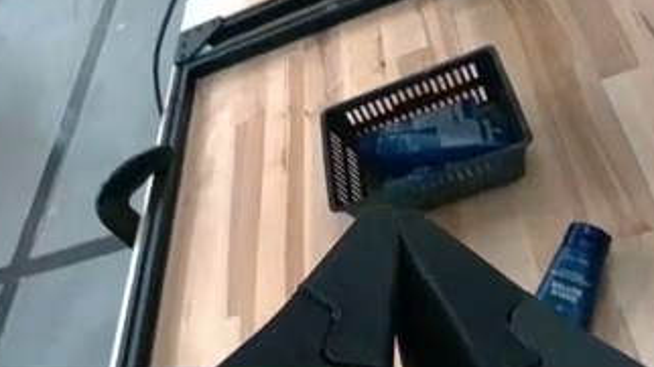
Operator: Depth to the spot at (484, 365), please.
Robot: 2.4 in
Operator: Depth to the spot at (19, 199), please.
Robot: 98.6 in
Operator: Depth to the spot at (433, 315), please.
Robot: 3.0 in
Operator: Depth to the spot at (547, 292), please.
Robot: 16.7 in
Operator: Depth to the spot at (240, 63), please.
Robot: 30.4 in
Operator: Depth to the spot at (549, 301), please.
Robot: 16.6 in
